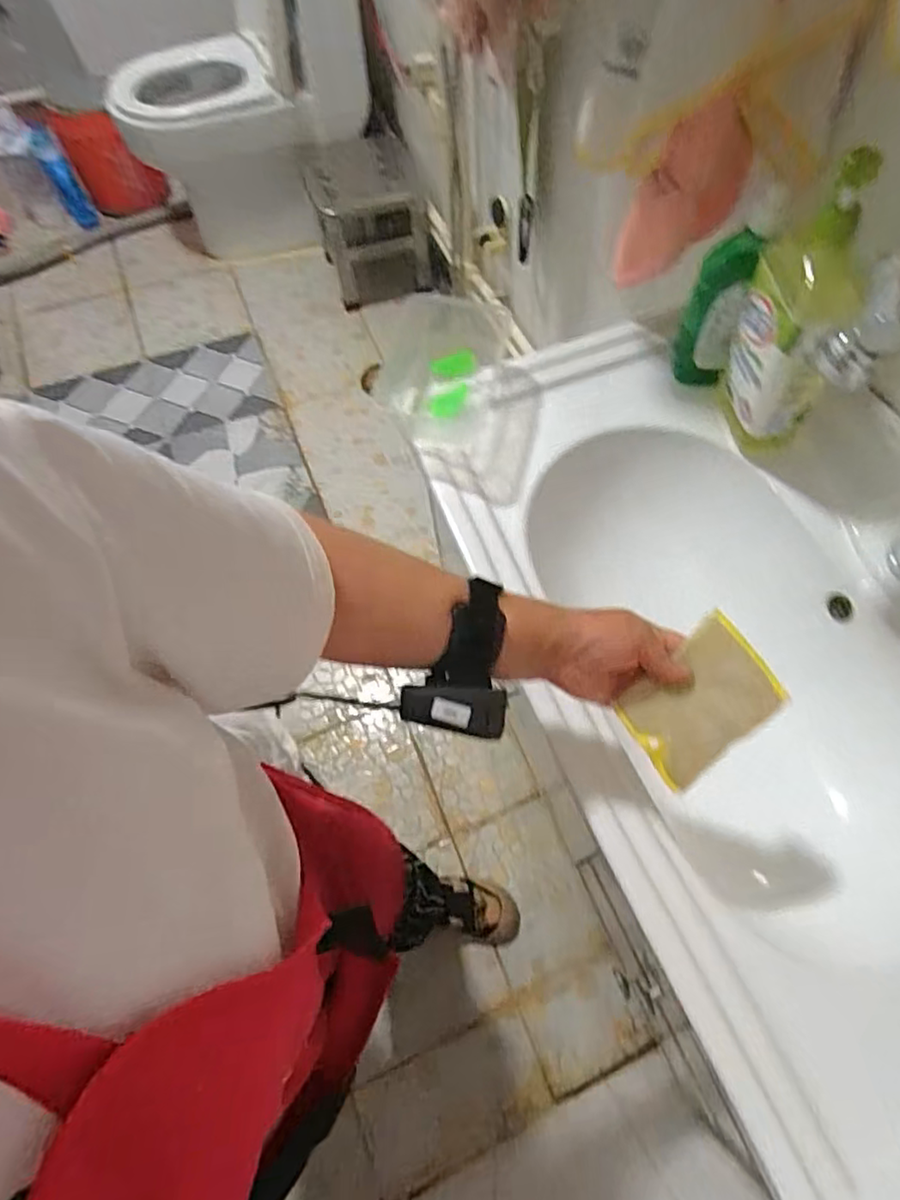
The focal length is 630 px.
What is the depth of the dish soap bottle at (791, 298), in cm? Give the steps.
Opposite edges: (858, 146), (748, 450)
True span ≈ 30.0 cm
Span in pixels = √((858 - 748)² + (450 - 146)²) = 323 px
Depth = focal length · true span / span in pixels = 630 · 30.0 / 323 = 58.5 cm
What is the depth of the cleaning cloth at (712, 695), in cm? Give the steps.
Opposite edges: (643, 752), (758, 653)
True span ≈ 11.1 cm
Span in pixels = √((758 - 643)² + (752 - 653)²) = 152 px
Depth = focal length · true span / span in pixels = 630 · 11.1 / 152 = 46.0 cm
